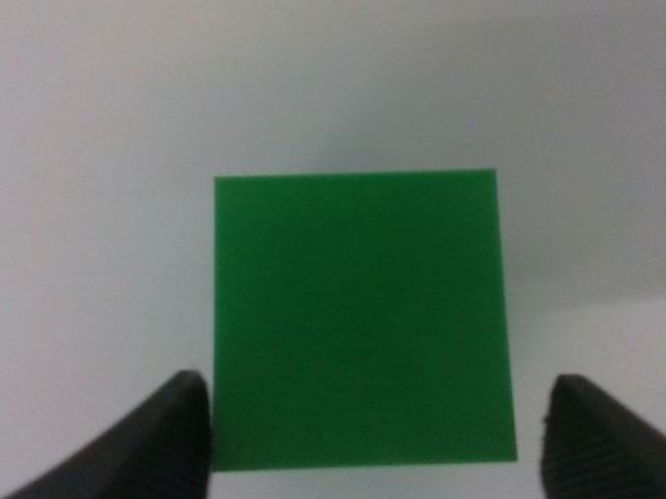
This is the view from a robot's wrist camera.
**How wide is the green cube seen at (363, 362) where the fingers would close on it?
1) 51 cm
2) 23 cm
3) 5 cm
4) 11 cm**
3

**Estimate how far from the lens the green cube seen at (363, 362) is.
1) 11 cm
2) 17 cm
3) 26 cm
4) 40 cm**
1

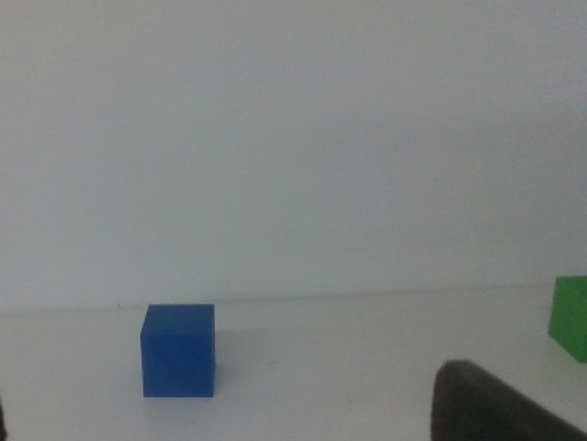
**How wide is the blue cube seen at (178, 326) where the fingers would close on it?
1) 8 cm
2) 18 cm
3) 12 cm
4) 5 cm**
4

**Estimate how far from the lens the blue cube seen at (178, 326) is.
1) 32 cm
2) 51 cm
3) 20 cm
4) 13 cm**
2

